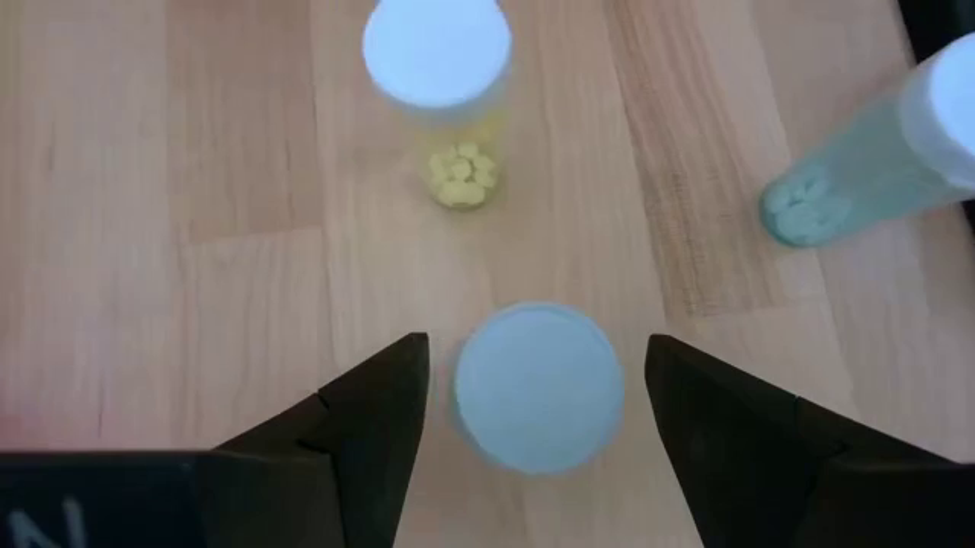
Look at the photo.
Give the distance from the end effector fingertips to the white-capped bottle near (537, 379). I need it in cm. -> About 3.5 centimeters straight-line.
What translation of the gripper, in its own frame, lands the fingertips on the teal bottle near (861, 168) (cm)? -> About 7.0 centimeters right, 4.2 centimeters up and 1.2 centimeters forward.
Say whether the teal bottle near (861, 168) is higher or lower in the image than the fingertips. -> In the image, the teal bottle near (861, 168) appears higher than the fingertips.
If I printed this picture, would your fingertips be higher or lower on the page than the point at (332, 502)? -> The fingertips are higher in the picture.
